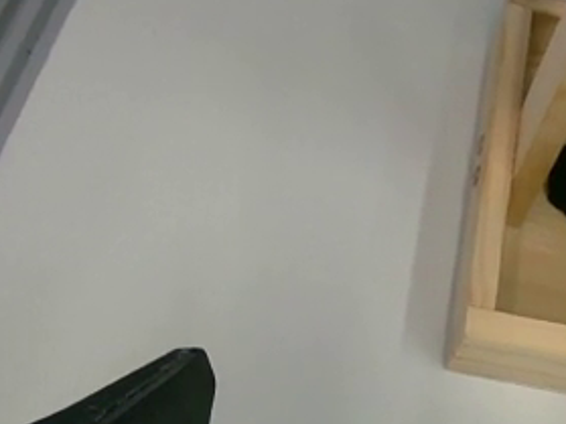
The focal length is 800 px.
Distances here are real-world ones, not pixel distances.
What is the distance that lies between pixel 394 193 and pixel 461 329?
0.11 meters

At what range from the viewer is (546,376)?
0.39m

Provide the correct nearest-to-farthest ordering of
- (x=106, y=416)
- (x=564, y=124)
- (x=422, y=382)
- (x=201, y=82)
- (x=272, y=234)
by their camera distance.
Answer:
1. (x=106, y=416)
2. (x=564, y=124)
3. (x=422, y=382)
4. (x=272, y=234)
5. (x=201, y=82)

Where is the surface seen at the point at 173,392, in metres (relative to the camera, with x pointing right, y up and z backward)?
(-0.018, -0.030, -0.133)

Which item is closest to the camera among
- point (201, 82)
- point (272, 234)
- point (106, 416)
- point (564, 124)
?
point (106, 416)

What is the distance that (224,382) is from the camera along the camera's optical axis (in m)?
0.41

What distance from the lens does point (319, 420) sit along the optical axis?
396 mm

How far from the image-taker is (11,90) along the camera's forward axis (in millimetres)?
526

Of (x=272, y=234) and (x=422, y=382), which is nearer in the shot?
(x=422, y=382)

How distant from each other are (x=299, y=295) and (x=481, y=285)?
4.07 inches

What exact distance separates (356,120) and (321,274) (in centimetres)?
10.8

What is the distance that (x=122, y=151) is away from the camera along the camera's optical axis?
48.2 centimetres

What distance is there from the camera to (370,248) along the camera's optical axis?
446 millimetres

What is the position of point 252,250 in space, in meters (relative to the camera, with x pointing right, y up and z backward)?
(-0.015, -0.022, -0.447)

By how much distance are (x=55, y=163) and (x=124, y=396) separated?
1.226ft

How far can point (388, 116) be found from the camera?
495 mm

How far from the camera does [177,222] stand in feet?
1.50

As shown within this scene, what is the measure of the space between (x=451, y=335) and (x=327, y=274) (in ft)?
0.25

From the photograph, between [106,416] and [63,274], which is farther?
[63,274]

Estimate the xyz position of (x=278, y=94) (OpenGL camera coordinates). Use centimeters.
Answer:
(-0.1, 7.2, -50.3)

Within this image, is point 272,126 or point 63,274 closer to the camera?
point 63,274

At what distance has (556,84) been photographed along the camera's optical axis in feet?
1.13

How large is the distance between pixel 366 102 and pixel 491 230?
0.14 meters
